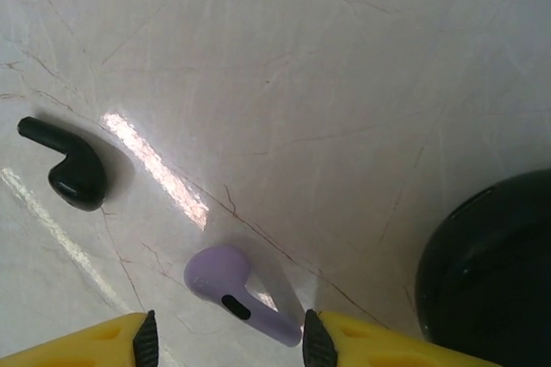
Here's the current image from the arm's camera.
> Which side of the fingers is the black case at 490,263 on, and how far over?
Right 4.3 cm
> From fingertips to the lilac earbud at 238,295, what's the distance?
About 1.1 cm
